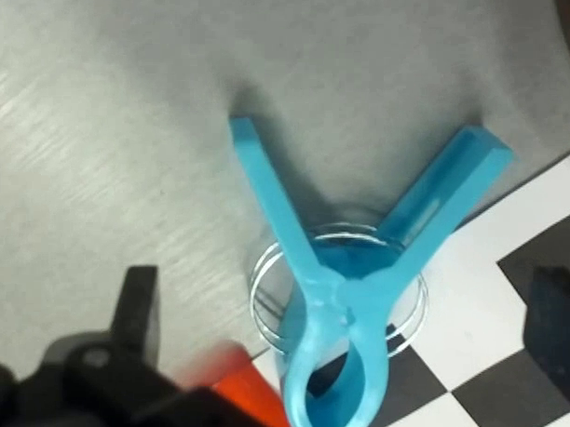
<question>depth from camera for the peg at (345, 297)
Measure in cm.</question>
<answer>approximately 21.4 cm</answer>
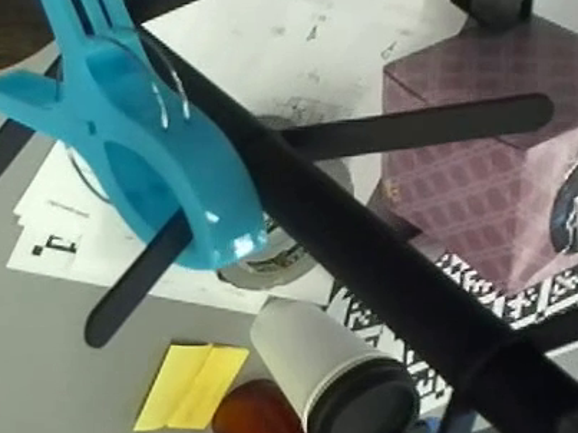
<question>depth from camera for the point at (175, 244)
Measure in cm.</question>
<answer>approximately 28.8 cm</answer>
